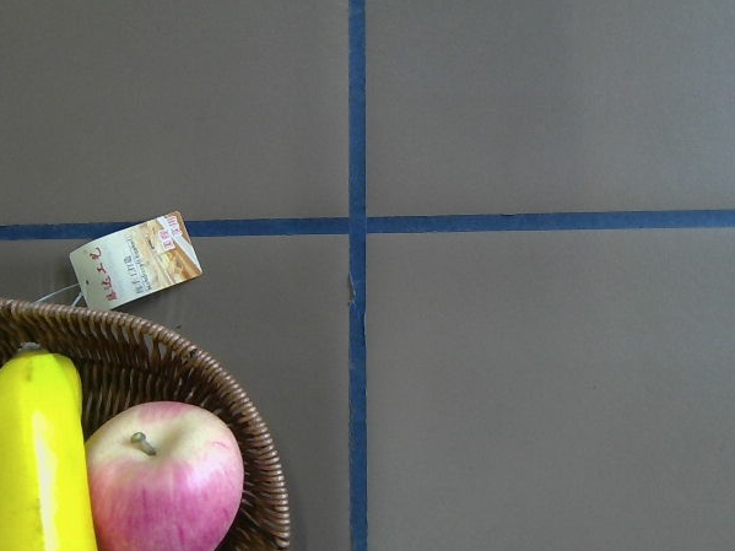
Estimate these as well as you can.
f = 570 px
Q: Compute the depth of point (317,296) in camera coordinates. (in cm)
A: In camera coordinates, point (317,296) has a depth of 34.1 cm.
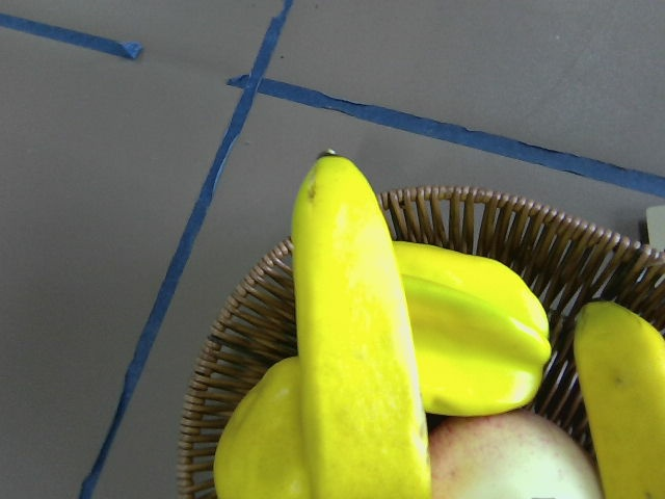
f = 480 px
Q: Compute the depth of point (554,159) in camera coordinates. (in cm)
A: In camera coordinates, point (554,159) has a depth of 24.8 cm.
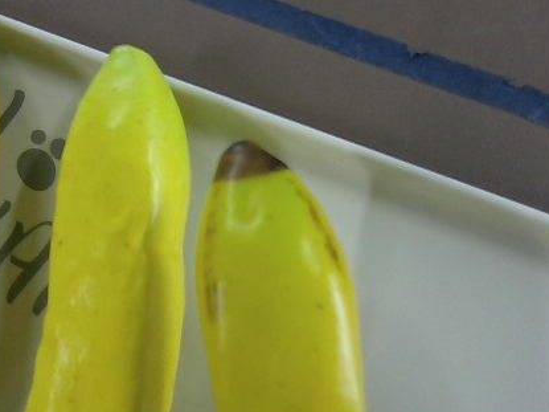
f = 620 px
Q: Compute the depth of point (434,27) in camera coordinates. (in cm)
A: In camera coordinates, point (434,27) has a depth of 19.2 cm.
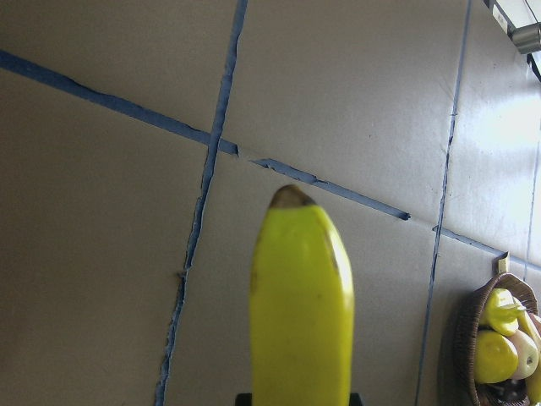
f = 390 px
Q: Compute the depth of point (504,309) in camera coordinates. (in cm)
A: In camera coordinates, point (504,309) has a depth of 58.7 cm.
